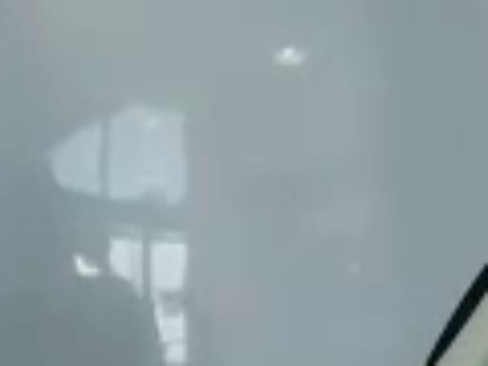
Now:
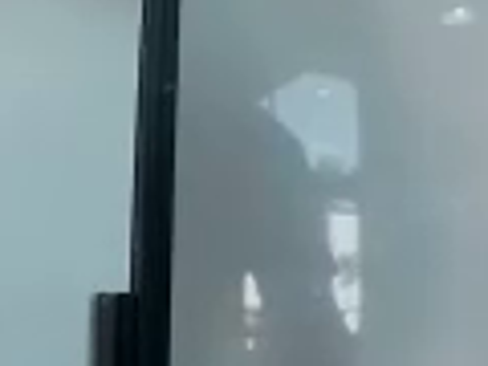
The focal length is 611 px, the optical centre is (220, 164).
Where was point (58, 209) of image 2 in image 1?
out of view
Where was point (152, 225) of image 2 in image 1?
out of view
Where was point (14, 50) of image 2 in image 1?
out of view
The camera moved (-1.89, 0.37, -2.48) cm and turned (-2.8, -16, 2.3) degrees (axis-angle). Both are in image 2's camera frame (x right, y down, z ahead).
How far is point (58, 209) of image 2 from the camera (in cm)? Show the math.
In image 1: out of view, so can't triangulate
Depth ≈ 203.1 cm
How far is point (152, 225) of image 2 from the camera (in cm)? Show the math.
In image 1: out of view, so can't triangulate
Depth ≈ 32.7 cm
